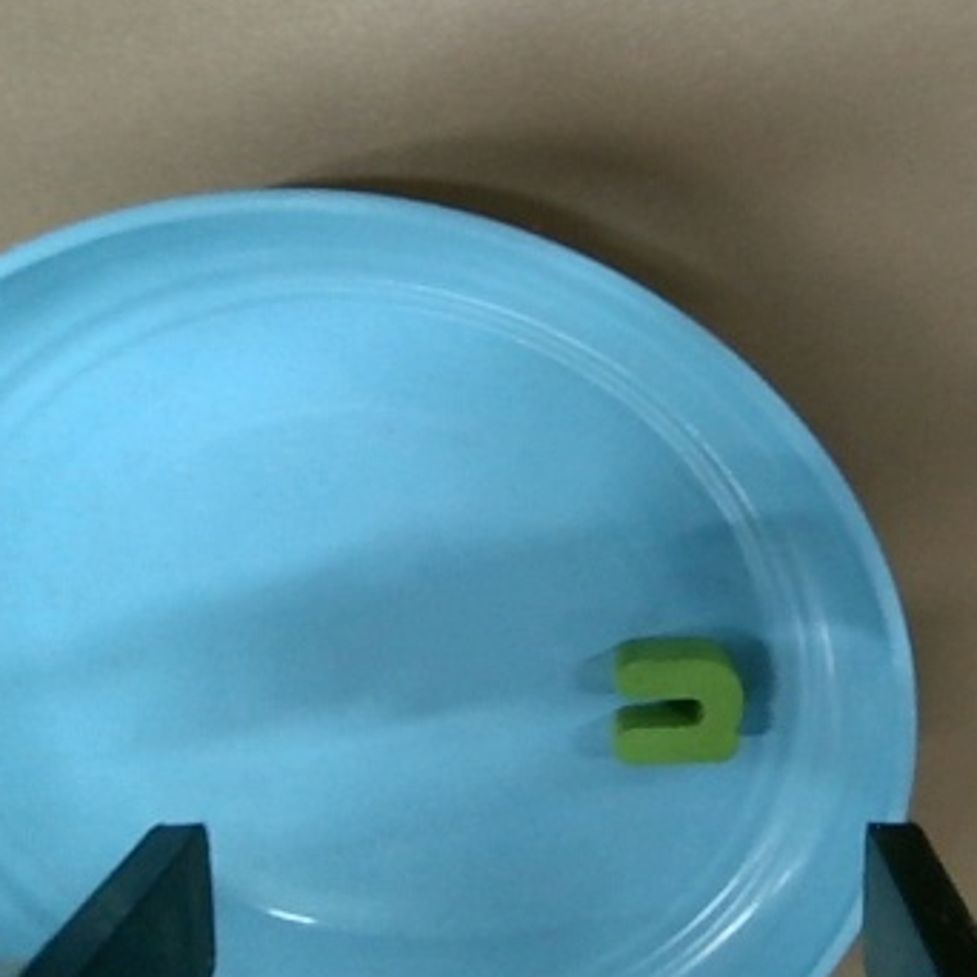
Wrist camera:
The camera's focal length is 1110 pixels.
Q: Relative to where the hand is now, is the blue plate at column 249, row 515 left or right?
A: Left
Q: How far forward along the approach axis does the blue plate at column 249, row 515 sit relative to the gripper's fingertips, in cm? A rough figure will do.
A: 3 centimetres
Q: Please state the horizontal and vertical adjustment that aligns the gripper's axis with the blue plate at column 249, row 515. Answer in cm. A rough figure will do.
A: Left 5 centimetres, up 4 centimetres
